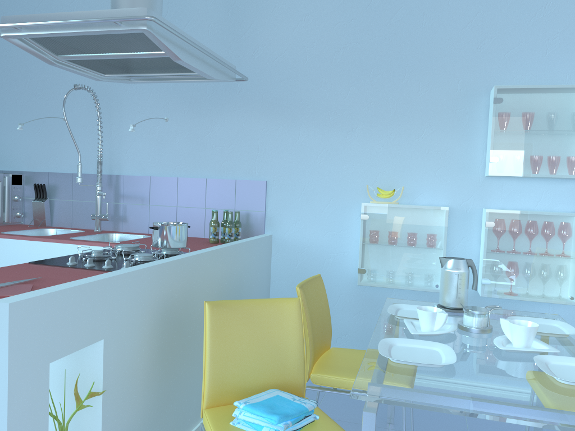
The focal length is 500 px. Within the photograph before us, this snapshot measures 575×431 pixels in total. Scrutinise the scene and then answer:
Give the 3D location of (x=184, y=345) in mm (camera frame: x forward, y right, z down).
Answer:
(1953, -404, 512)

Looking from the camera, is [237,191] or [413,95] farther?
[237,191]

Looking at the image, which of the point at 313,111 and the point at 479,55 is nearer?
the point at 479,55

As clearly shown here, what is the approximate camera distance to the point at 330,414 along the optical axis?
7.90 ft

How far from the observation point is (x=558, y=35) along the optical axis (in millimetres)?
2548

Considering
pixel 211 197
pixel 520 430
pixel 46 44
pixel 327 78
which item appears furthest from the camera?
pixel 211 197

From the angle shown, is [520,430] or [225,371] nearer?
[225,371]

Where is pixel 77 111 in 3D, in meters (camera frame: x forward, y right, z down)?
(3.34, -1.41, -0.69)

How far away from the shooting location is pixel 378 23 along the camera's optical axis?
279 cm

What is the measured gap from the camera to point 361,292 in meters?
2.87

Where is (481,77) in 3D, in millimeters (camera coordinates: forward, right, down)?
(2654, 1034, -735)

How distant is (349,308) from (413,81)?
4.39 ft

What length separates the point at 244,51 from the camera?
300 centimetres

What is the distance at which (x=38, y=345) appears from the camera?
3.94 feet

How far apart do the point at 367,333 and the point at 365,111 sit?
1268 millimetres

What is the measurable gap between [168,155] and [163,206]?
12.9 inches

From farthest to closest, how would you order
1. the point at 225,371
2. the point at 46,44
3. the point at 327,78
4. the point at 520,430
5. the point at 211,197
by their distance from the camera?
the point at 211,197 > the point at 327,78 > the point at 520,430 > the point at 46,44 > the point at 225,371

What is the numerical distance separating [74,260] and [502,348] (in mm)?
1563

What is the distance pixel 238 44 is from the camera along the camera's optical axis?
301 cm

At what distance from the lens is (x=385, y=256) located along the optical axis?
8.76 ft

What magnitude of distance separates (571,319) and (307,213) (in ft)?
4.94

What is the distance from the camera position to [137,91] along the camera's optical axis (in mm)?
3209

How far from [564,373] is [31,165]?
3370 mm
